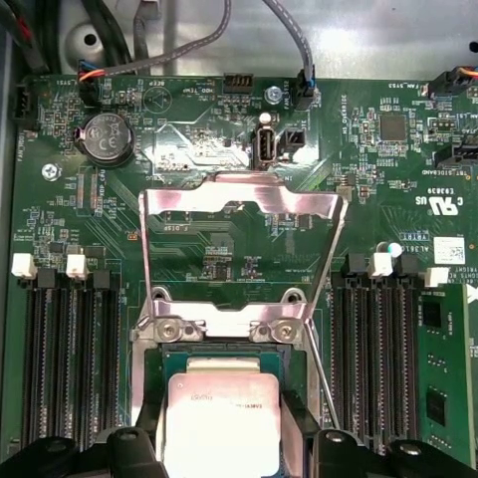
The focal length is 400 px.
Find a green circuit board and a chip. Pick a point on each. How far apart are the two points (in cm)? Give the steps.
Green circuit board: pixel (374, 133), depth: about 17.0 cm
Chip: pixel (392, 123), depth: about 17.0 cm
Offset in the image plane: about 0.9 cm
Depth offset = 17.0 - 17.0 = 0.0 cm
Total distance = sqrt(offset in the image plane^2 + depth offset^2) = sqrt(0.9^2 + 0.0^2) = 0.9 cm
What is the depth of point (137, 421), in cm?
12.6
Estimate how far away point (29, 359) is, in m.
0.16
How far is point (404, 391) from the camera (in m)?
0.15
